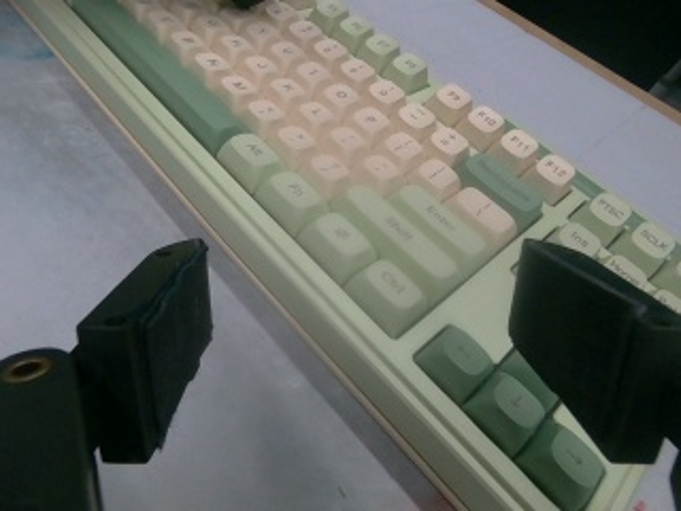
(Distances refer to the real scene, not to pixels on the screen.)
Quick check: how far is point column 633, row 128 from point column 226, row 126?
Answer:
0.313 meters
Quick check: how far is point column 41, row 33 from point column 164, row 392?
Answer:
0.225 meters
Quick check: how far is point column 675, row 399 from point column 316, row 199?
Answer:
0.114 meters
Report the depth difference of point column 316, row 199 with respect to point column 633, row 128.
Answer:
-0.186 meters
